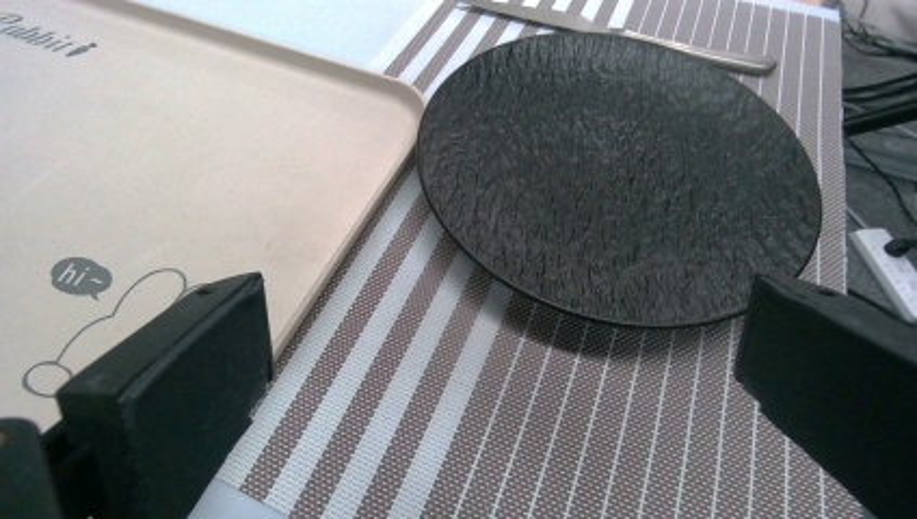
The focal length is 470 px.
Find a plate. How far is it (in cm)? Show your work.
Position in the image: (617, 171)
Opposite edges: (422, 119), (814, 242)
Size in pixels = √((814 − 422)² + (242 − 119)²) = 411 px
Real size ≈ 20.7 cm
Distance from the camera = focal length × real size ÷ size in pixels = 470 × 20.7 ÷ 411 = 23.7 cm
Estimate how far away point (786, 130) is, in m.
0.263
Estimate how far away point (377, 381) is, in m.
0.205
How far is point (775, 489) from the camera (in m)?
0.185
